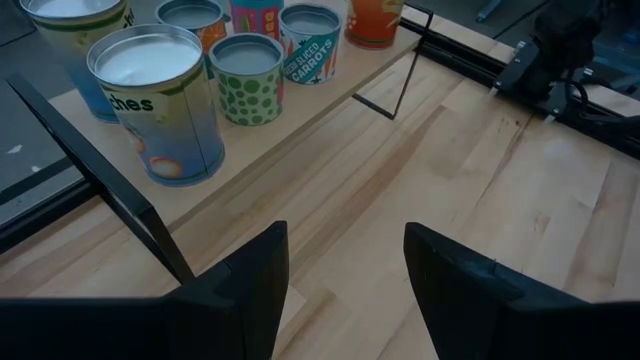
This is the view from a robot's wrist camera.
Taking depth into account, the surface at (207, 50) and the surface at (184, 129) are 13.6 centimetres apart.
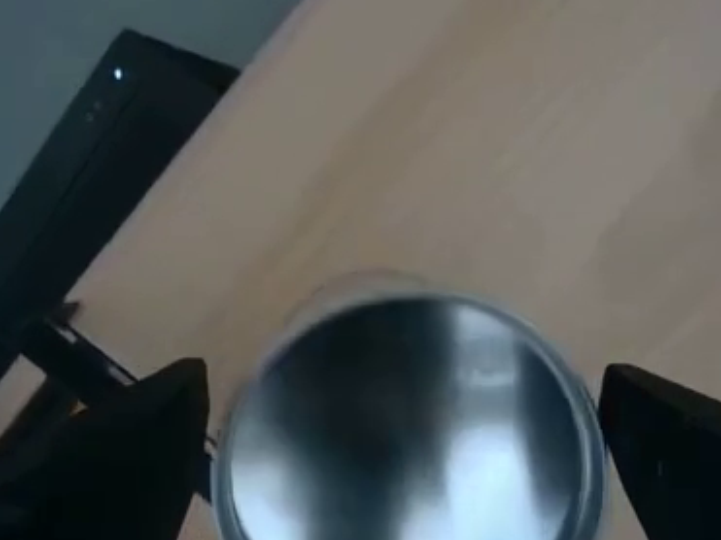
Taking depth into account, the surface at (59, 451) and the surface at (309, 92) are 14.7 centimetres apart.
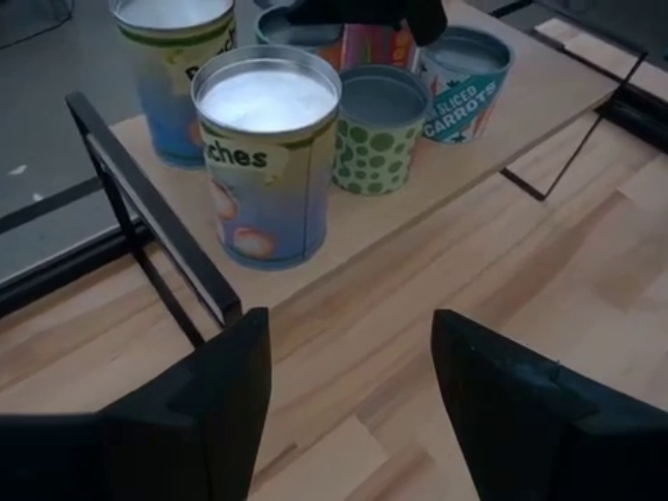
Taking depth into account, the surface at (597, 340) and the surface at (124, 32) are 44.8 centimetres apart.
